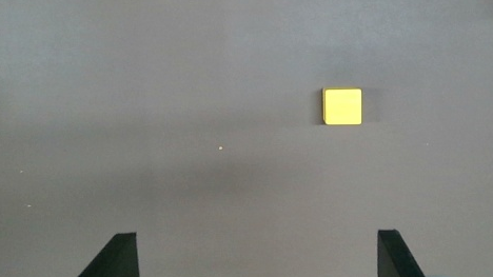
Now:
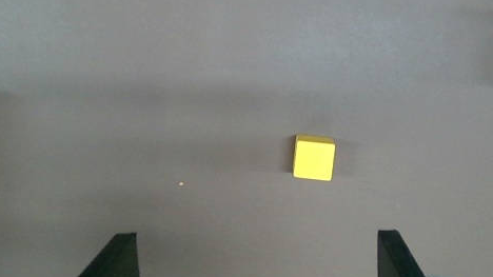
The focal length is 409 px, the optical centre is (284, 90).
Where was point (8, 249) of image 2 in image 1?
[67, 229]
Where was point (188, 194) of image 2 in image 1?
[227, 157]
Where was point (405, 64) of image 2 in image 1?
[416, 9]
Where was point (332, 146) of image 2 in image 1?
[358, 92]
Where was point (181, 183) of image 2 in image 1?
[220, 147]
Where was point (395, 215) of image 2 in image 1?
[425, 153]
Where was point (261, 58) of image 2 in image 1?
[281, 20]
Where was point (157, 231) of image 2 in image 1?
[203, 195]
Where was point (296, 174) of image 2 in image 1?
[328, 122]
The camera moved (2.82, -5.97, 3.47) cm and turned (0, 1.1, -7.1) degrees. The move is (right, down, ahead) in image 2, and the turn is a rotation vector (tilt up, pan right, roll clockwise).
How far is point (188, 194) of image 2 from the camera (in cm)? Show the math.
Match in image 1: (227, 157)
Lens distortion: small
Corrected for the turn = (227, 157) rotated by (0, -1.1, 7.1) degrees = (211, 149)
Disparity in y = 149 - 194 = -45 px
Pixels from centre = 149 - 90 = 59 px
Depth = (focal length * move down - pixels from centre * move ahead) / disparity = (409 * (-5.97) - 59 * 3.47) / (-45) = (-2441.73 - 204.73) / (-45) = -2646.46 / (-45) = 58.8 cm
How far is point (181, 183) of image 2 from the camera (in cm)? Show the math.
Match in image 1: (220, 147)
Lens distortion: small
Corrected for the turn = (220, 147) rotated by (0, -1.1, 7.1) degrees = (205, 138)
Disparity in y = 138 - 183 = -45 px
Pixels from centre = 138 - 90 = 48 px
Depth = (focal length * move down - pixels from centre * move ahead) / disparity = (409 * (-5.97) - 48 * 3.47) / (-45) = (-2441.73 - 166.56) / (-45) = -2608.29 / (-45) = 58.0 cm
